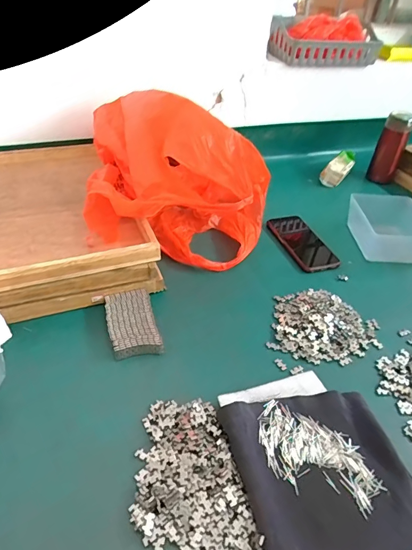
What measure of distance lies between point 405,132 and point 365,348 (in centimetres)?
57.9

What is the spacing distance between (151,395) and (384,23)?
1196 mm

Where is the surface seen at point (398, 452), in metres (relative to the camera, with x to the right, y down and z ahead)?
(0.213, 0.196, 0.432)

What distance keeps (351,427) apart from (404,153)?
0.729 meters

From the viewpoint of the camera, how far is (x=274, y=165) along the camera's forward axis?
103.1 centimetres

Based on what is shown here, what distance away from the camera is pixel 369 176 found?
3.262 ft

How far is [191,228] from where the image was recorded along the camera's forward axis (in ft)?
2.453

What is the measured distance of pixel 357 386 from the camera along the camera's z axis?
0.505 meters

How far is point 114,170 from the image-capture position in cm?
66.2

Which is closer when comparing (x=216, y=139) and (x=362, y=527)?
(x=362, y=527)

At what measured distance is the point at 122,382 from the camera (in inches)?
19.40

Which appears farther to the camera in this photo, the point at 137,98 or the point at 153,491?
the point at 137,98

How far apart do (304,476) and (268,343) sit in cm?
18.7

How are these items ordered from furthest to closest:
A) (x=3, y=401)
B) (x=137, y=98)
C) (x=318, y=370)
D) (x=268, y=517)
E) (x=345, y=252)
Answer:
1. (x=345, y=252)
2. (x=137, y=98)
3. (x=318, y=370)
4. (x=3, y=401)
5. (x=268, y=517)

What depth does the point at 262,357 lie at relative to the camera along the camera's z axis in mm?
539

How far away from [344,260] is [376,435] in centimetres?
34.9

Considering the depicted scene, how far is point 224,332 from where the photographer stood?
57.5cm

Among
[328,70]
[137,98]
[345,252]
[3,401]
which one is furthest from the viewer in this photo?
[328,70]

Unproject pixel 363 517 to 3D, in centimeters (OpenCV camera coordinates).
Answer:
(15.3, 23.5, 37.9)

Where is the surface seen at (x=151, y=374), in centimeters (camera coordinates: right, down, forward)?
(-7.1, 13.0, 51.1)

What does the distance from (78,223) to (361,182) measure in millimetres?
707

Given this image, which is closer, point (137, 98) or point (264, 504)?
point (264, 504)

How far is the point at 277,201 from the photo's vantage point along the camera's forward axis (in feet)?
3.217
